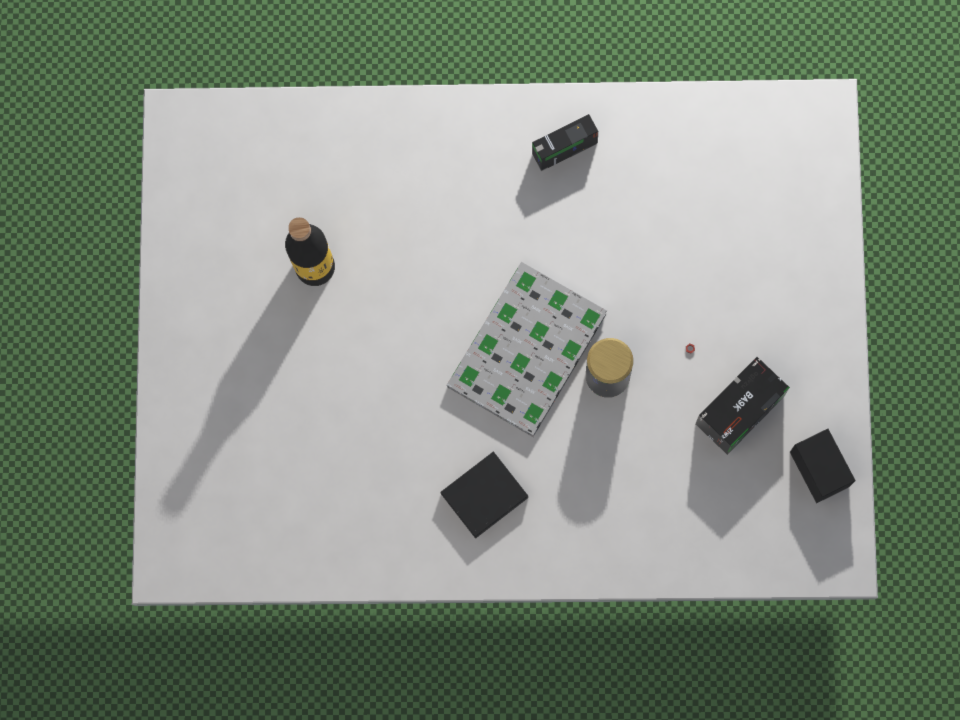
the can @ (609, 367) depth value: 320 centimetres
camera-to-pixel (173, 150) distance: 341 centimetres
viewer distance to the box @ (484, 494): 327 centimetres
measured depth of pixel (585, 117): 333 centimetres
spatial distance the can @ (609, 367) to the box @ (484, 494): 26 centimetres
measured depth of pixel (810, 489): 327 centimetres
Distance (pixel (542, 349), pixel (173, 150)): 64 centimetres
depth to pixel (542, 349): 331 centimetres
